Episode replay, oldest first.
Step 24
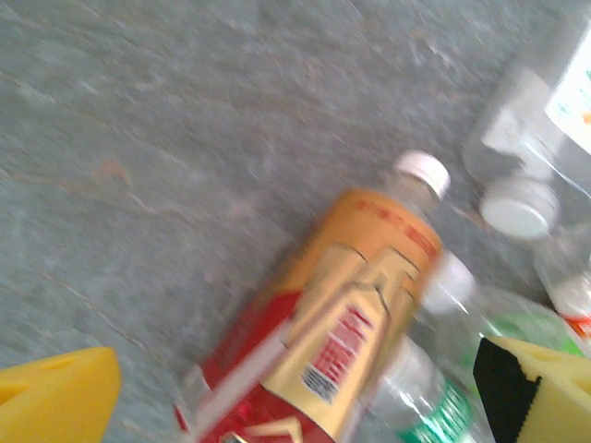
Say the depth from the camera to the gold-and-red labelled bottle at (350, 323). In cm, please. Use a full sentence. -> Measured from the camera, the gold-and-red labelled bottle at (350, 323) is 14.9 centimeters away.
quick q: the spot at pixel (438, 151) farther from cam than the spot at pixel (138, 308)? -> Yes
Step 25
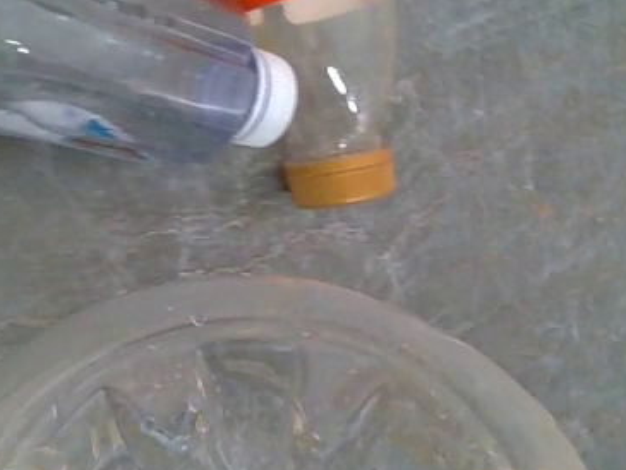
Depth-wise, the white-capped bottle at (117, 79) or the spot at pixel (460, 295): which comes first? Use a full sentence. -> From the camera's viewpoint, the closer of the white-capped bottle at (117, 79) and the spot at pixel (460, 295) is the white-capped bottle at (117, 79).
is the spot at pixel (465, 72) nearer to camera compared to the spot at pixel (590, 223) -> Yes
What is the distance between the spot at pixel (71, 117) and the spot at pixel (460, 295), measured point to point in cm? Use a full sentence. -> The real-world distance between the spot at pixel (71, 117) and the spot at pixel (460, 295) is approximately 24.0 centimeters.
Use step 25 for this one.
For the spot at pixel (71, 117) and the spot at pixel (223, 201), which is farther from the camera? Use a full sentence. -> Measured from the camera, the farther of the spot at pixel (71, 117) and the spot at pixel (223, 201) is the spot at pixel (223, 201).
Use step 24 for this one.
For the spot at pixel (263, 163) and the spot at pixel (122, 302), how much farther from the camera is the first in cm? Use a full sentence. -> Relative to the camera, the spot at pixel (263, 163) is deeper than the spot at pixel (122, 302) by 3.3 centimeters.
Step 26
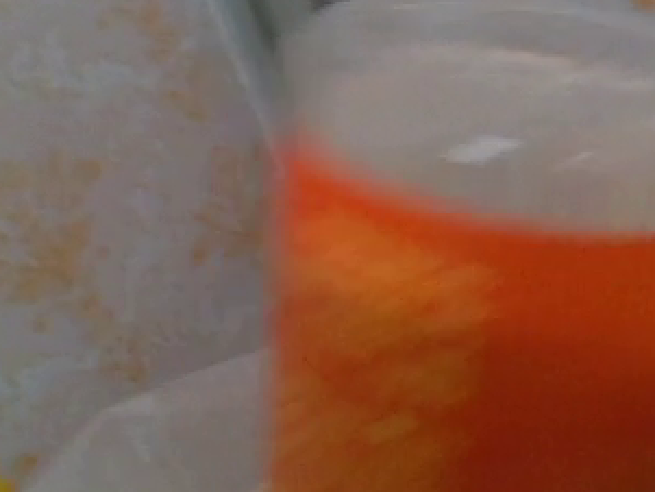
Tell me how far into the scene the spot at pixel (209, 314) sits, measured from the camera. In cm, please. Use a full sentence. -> The range from the camera to the spot at pixel (209, 314) is 33.1 centimeters.
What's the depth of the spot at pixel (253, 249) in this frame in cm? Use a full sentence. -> The distance between the lens and the spot at pixel (253, 249) is 34.2 centimeters.
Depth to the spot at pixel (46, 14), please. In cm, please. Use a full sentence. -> Along the camera's viewing axis, the spot at pixel (46, 14) is 23.4 centimeters out.
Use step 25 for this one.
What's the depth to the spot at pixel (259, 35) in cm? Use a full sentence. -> The distance from the camera to the spot at pixel (259, 35) is 23.5 centimeters.
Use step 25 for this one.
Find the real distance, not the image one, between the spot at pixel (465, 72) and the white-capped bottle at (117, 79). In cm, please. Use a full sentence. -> The Euclidean distance from the spot at pixel (465, 72) to the white-capped bottle at (117, 79) measures 24.8 centimeters.
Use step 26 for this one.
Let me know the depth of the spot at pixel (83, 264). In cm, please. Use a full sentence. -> The range from the camera to the spot at pixel (83, 264) is 27.2 centimeters.
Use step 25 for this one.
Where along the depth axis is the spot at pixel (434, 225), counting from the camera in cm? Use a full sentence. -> As far as I can tell, the spot at pixel (434, 225) is 34.8 centimeters from the camera.
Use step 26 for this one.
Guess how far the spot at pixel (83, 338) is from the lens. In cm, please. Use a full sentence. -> The depth of the spot at pixel (83, 338) is 28.1 centimeters.
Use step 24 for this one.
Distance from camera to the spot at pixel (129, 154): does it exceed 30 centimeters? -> No
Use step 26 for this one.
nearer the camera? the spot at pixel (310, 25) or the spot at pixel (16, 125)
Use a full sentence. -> Looking at the spot at pixel (310, 25) and the spot at pixel (16, 125), the camera sits closer to the spot at pixel (16, 125).
